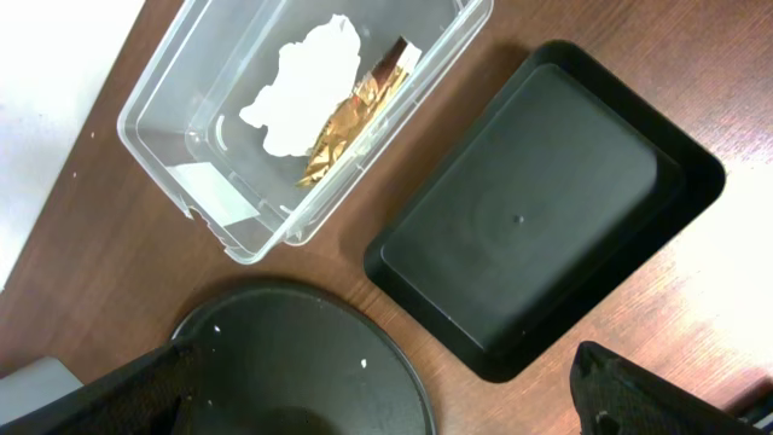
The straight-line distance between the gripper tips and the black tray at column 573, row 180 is 32.9 cm.
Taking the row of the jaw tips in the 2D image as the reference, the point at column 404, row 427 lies below it.
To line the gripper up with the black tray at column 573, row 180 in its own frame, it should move 17.5 cm right and 4.9 cm down.
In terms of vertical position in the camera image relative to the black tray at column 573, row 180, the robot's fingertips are further down.
